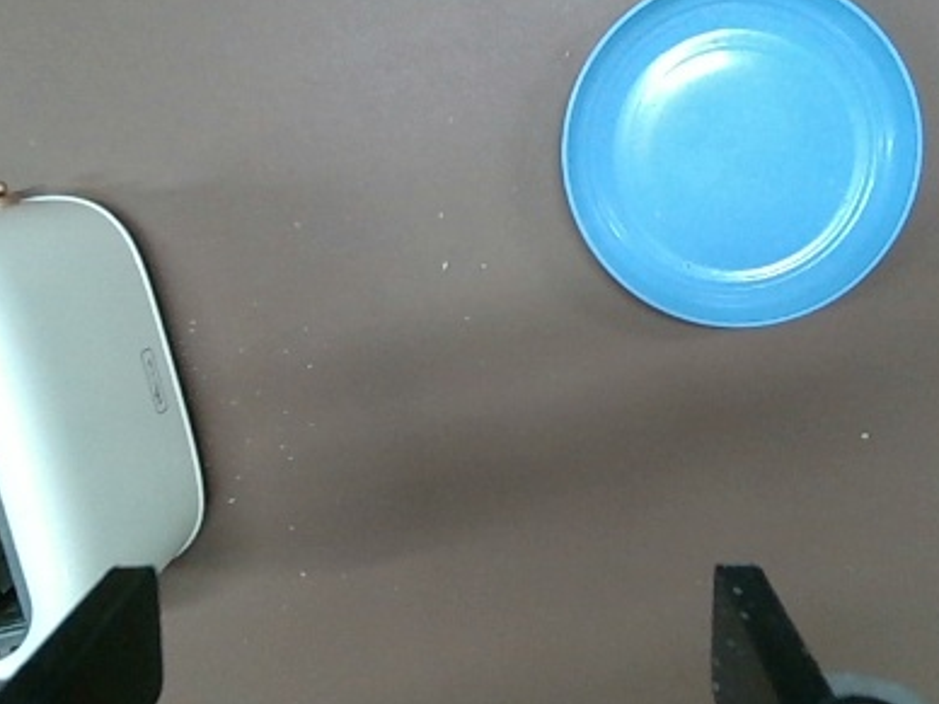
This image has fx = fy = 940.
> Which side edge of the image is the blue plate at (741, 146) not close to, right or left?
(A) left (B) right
A
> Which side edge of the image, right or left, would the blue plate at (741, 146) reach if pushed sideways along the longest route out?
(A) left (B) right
A
